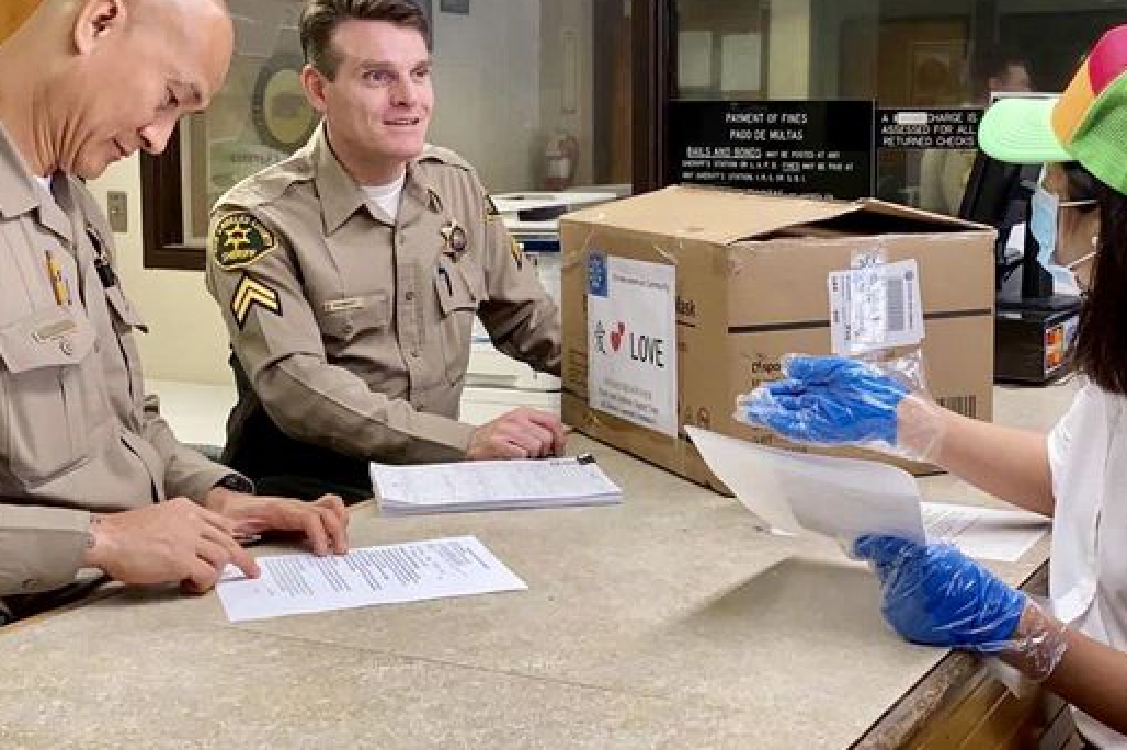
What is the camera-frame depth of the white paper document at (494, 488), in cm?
216.6
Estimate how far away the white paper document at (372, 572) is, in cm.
176.8
